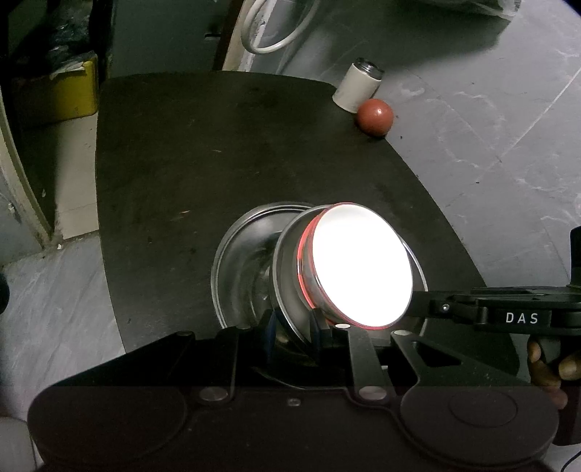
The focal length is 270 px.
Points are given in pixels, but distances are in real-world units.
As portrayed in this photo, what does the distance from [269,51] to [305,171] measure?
1.485 ft

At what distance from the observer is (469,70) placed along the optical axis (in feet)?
0.983

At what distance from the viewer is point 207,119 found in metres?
0.313

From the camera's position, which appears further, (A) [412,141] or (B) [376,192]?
(A) [412,141]

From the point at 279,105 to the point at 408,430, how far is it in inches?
17.53

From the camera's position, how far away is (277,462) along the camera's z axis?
38 mm

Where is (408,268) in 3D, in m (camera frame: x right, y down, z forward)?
(0.081, 0.015, 0.179)

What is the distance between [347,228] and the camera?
0.166m

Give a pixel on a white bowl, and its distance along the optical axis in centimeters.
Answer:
[361,267], 15.9 centimeters

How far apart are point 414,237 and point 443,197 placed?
14.1cm

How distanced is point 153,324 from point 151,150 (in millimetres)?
187

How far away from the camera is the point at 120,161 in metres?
0.229

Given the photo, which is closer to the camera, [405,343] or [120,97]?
[405,343]

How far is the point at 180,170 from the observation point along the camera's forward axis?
254 mm

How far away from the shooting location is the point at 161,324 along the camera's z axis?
17.4 centimetres

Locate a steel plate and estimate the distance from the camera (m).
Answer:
(242, 261), 0.201 m

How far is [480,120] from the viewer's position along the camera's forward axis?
32.1 cm

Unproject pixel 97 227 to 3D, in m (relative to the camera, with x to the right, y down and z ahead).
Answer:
(-0.794, -0.079, 0.885)

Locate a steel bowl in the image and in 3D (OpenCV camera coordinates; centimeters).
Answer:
[291, 269], at (-0.2, 1.2, 15.3)

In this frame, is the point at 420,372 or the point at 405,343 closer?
the point at 420,372
